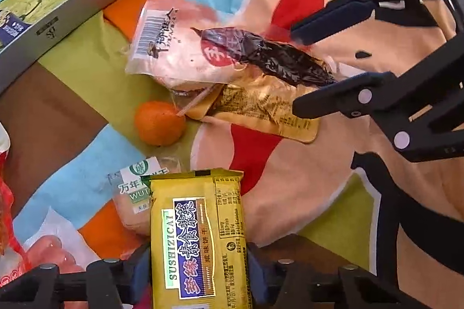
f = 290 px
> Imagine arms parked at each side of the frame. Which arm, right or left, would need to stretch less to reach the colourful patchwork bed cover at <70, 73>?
left
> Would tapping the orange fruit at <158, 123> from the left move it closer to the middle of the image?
yes
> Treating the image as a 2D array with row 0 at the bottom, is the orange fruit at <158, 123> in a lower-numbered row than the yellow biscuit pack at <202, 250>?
no
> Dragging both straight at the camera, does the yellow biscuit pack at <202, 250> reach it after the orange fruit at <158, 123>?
no
